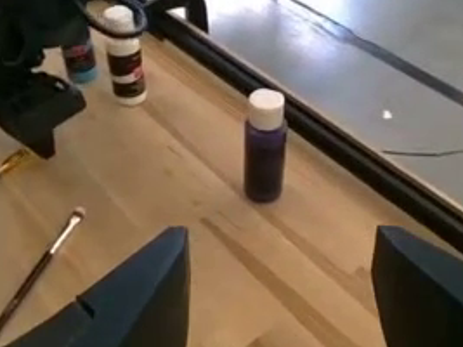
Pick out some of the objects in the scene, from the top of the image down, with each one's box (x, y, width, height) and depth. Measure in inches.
- white capped paint bottle: [102, 5, 45, 101], 21.5 in
- purple paint bottle: [245, 88, 43, 115], 17.0 in

